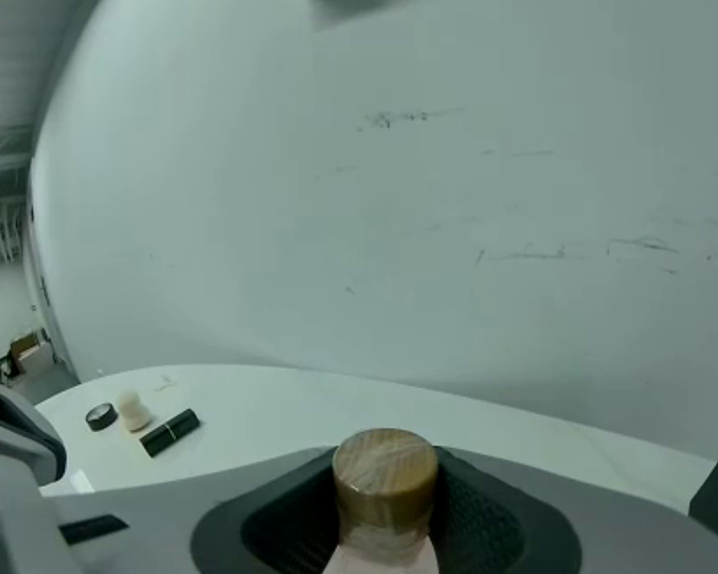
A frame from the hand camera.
Query: What depth would a depth sensor at the camera report for the spot at (285, 404) in cm?
Result: Around 32.1 cm.
Query: Tell which is farther away: the spot at (230, 178) or the spot at (578, 220).
Result: The spot at (230, 178) lies farther out.
Query: Guess how far the spot at (495, 216) is from the lens. Answer in cm.
Result: The spot at (495, 216) sits about 24.0 cm away.
Query: Between the spot at (495, 216) and the spot at (258, 215), how far is it in cm?
Result: About 30.2 cm apart.
